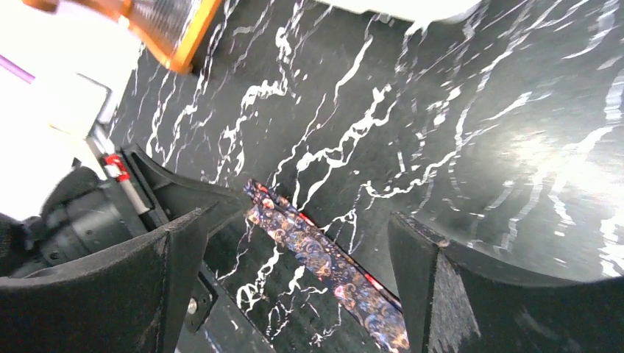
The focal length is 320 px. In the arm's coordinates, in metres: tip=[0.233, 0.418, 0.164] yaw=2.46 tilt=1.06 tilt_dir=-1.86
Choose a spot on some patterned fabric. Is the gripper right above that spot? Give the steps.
Patterned fabric: pixel (369, 301)
Where the gripper would land: (395, 209)
Error right in the image ~ -0.026 m
Error up in the image ~ -0.082 m
Image right, in the arm's axes = (cos(yaw), sin(yaw)) = (cos(2.46), sin(2.46)) = (-0.777, 0.630)
Image up, in the arm's axes = (-sin(yaw), cos(yaw)) = (-0.630, -0.777)
Move = error right * image right + error up * image up = -0.026 * (-0.777, 0.630) + (-0.082) * (-0.630, -0.777) = (0.072, 0.047) m
Goal = tip + move = (0.233, 0.418) + (0.072, 0.047) = (0.305, 0.465) m
Distance to move = sqrt(0.072**2 + 0.047**2) = 0.086 m
Lined up (within 0.02 m)? 0.086 >= 0.02, so no
